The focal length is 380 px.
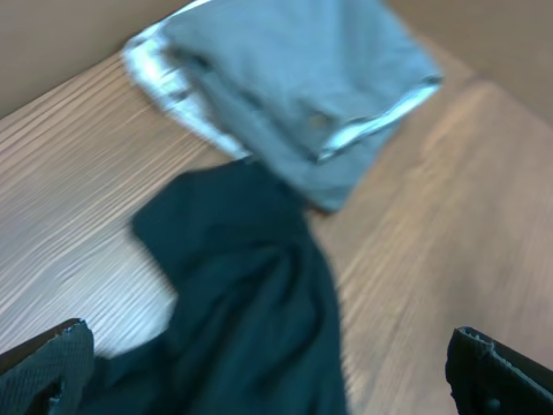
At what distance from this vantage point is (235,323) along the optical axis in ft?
1.06

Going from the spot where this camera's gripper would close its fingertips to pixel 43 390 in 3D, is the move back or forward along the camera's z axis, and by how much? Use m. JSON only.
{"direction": "back", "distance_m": 0.019}

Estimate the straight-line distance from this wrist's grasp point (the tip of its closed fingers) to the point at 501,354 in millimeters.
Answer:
52

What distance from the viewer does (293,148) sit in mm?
391

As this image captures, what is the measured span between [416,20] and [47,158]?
604 mm

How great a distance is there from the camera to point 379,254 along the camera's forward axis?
0.42 metres

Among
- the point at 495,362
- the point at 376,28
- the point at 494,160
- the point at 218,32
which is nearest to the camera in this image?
the point at 495,362

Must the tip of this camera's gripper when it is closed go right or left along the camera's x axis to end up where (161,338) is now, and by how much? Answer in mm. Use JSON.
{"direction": "left", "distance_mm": 98}

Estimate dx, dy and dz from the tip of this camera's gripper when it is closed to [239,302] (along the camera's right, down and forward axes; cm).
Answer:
(-3.1, 5.0, 23.7)

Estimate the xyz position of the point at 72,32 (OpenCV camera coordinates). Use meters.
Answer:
(-0.213, -0.182, 0.384)

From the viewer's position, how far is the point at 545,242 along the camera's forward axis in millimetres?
506

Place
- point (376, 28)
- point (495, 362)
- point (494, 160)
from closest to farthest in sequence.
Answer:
1. point (495, 362)
2. point (376, 28)
3. point (494, 160)

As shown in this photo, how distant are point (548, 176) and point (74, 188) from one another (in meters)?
0.65

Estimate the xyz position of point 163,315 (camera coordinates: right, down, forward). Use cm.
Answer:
(-10.2, 9.6, 33.3)

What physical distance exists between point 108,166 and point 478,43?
0.60m

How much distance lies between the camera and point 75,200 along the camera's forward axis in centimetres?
35.7

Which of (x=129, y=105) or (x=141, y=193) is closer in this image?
(x=141, y=193)

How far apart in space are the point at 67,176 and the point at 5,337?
0.498 feet

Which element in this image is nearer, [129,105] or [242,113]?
[242,113]

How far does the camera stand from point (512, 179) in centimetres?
54.4

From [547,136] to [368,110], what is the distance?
1.302 ft

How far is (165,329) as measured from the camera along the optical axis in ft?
1.07

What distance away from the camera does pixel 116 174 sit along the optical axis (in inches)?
14.96

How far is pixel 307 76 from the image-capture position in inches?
15.34

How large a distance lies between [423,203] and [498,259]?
117mm

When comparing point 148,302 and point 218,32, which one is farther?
point 218,32

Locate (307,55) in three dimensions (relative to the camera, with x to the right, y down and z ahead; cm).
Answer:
(3.4, -17.0, 42.1)
